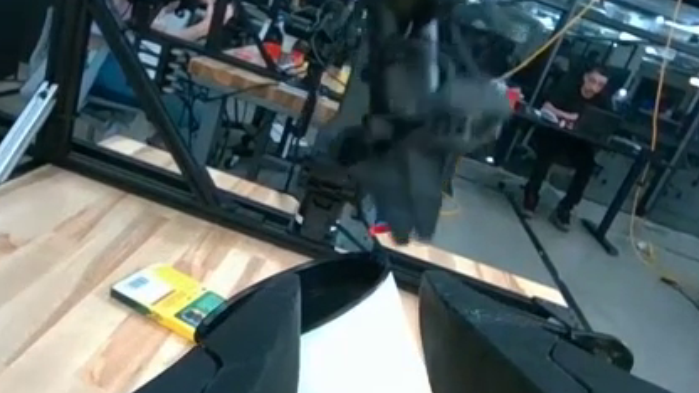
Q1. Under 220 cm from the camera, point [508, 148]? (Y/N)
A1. N

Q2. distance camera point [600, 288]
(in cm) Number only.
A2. 348.2

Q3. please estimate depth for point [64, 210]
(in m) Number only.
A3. 0.595

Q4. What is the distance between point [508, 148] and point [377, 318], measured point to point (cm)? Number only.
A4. 457.3

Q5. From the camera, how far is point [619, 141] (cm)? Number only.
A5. 429.6

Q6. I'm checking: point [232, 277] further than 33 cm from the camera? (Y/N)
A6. Y

